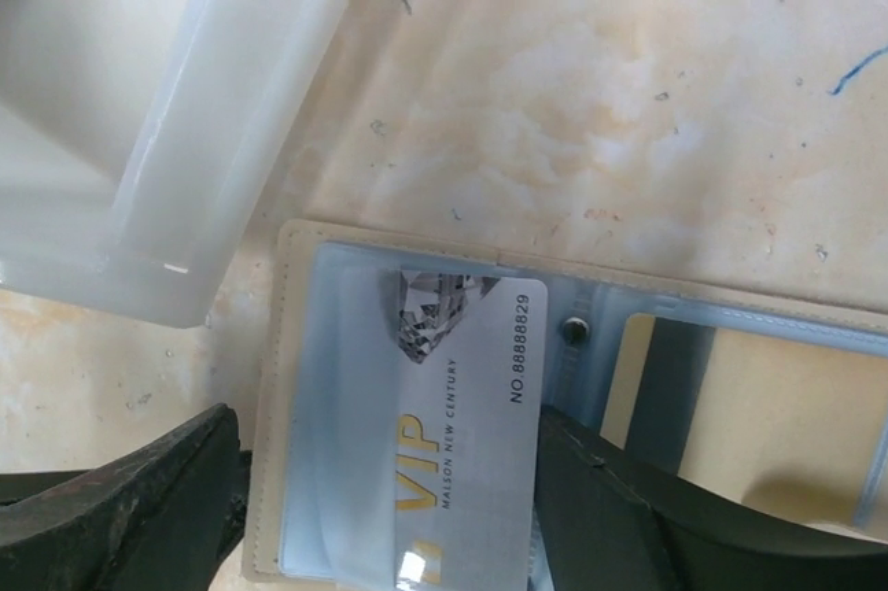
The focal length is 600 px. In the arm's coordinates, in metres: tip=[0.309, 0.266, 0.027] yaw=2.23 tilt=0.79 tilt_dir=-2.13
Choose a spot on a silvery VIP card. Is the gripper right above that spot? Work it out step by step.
Silvery VIP card: at (471, 339)
Spot straight below the gripper: (390, 411)
Offset right in the picture ≈ 0.020 m
Offset up in the picture ≈ 0.020 m
Picture right, in the arm's axes = (cos(yaw), sin(yaw)) = (cos(2.23), sin(2.23)) = (-0.612, 0.790)
Picture up, in the arm's axes = (-sin(yaw), cos(yaw)) = (-0.790, -0.612)
Move = offset right * picture right + offset up * picture up = 0.020 * (-0.612, 0.790) + 0.020 * (-0.790, -0.612) = (-0.028, 0.004) m
New position = tip + move = (0.309, 0.266) + (-0.028, 0.004) = (0.281, 0.270) m
Length of the move = sqrt((-0.028)^2 + 0.004^2) = 0.028 m
Lined up (within 0.02 m)? 0.028 >= 0.02, so no
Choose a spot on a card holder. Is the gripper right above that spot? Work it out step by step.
Card holder: at (321, 480)
Spot straight below the gripper: (390, 411)
Offset right in the picture ≈ -0.021 m
Offset up in the picture ≈ -0.023 m
Picture right, in the arm's axes = (cos(yaw), sin(yaw)) = (cos(2.23), sin(2.23)) = (-0.612, 0.790)
Picture up, in the arm's axes = (-sin(yaw), cos(yaw)) = (-0.790, -0.612)
Move = offset right * picture right + offset up * picture up = -0.021 * (-0.612, 0.790) + (-0.023) * (-0.790, -0.612) = (0.031, -0.003) m
New position = tip + move = (0.309, 0.266) + (0.031, -0.003) = (0.340, 0.263) m
Length of the move = sqrt(0.031^2 + (-0.003)^2) = 0.031 m
Lined up (within 0.02 m)? 0.031 >= 0.02, so no
